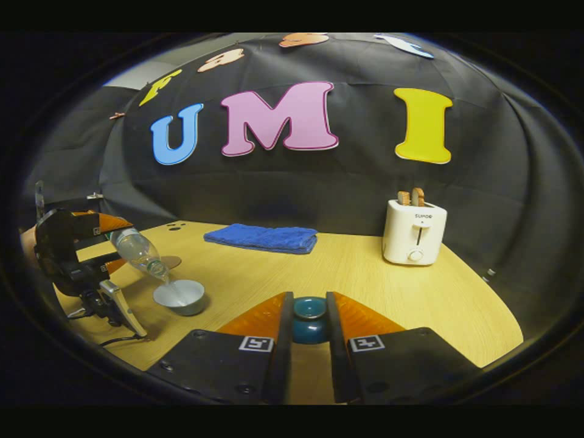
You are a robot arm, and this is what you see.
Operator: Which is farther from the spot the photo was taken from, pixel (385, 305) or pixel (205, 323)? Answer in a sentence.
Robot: That would be pixel (385, 305).
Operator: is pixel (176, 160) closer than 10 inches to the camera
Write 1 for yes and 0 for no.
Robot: 0
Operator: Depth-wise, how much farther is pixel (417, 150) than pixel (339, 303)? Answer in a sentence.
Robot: Pixel (417, 150) is 11.5 inches farther back.
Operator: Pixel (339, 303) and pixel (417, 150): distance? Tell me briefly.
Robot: ~21.3 inches
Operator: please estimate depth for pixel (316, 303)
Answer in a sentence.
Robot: The depth is 4.9 inches.
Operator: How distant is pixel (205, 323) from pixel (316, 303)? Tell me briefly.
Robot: roughly 7.7 inches
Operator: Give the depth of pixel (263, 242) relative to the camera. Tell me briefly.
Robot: About 20.2 inches.
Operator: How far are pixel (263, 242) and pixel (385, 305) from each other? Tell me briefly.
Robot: About 14.6 inches.
